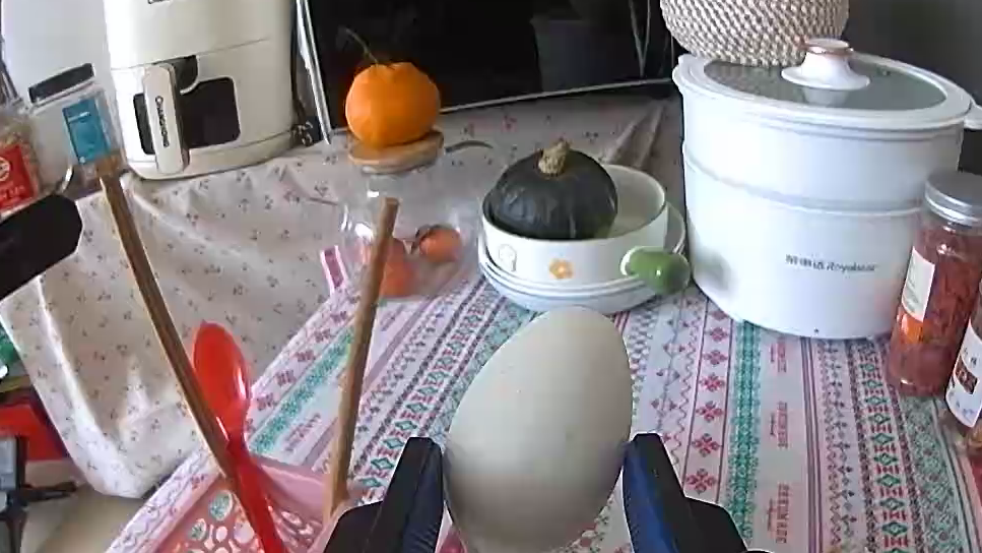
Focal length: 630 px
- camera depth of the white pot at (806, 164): 35.2 cm
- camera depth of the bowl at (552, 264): 44.9 cm
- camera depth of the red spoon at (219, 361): 24.8 cm
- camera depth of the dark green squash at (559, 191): 46.3 cm
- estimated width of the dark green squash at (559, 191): 9.7 cm
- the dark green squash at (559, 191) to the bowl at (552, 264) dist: 5.7 cm
